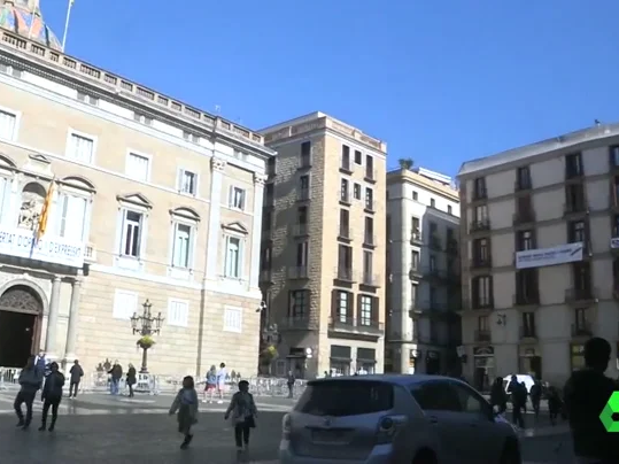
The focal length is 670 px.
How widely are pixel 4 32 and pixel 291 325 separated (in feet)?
89.3

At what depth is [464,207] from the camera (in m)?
55.6

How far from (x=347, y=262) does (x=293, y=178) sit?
767 cm

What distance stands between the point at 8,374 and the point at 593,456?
2813cm

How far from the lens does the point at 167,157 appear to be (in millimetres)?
37022

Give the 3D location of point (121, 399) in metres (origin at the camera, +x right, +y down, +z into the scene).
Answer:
(-7.51, 6.66, 26.73)

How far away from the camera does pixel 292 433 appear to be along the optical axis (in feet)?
26.1

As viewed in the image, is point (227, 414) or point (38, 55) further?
point (38, 55)

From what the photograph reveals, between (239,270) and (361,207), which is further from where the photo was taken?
(361,207)

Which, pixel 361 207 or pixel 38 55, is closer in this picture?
pixel 38 55

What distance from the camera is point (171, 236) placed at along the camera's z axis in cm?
3674

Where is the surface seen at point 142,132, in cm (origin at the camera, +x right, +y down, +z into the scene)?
(-894, -533, 3601)

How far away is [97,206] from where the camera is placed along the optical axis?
1314 inches

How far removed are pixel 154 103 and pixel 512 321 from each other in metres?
30.4

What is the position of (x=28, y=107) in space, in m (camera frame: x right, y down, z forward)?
(-13.13, -5.82, 31.25)

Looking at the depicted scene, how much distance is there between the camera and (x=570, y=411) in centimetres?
473

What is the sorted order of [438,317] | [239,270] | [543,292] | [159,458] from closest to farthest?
[159,458]
[239,270]
[543,292]
[438,317]

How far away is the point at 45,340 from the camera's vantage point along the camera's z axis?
30.7 meters

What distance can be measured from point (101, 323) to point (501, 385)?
1994cm

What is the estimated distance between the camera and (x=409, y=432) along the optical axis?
7.26 metres

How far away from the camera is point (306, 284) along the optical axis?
48.4 m

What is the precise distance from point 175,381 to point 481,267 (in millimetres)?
27768

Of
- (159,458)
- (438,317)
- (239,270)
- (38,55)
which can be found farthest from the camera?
(438,317)
